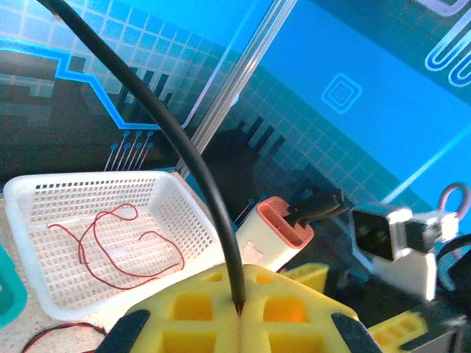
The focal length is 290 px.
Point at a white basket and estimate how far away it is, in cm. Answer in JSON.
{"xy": [69, 200], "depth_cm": 54.8}
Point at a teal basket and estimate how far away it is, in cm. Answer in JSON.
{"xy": [13, 294], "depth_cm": 34.3}
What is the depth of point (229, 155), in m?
0.877
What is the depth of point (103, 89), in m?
0.566
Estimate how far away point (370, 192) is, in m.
0.671
